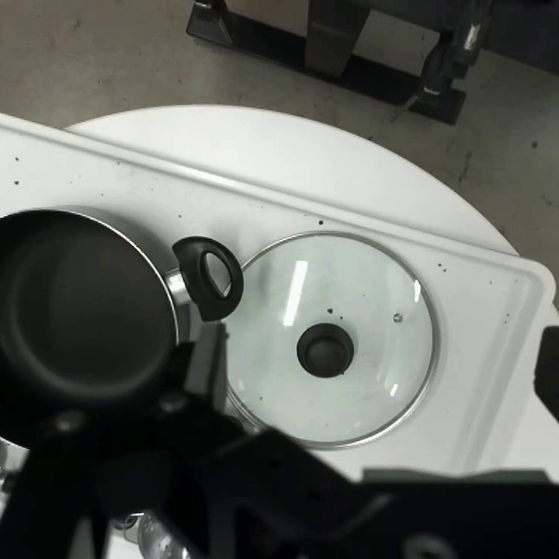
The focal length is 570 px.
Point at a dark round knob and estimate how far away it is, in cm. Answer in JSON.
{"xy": [324, 348], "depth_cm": 60.6}
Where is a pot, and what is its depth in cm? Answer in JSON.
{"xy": [66, 292], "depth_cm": 65.7}
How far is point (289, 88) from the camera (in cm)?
127.2
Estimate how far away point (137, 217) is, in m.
0.624
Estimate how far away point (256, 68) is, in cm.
126.7
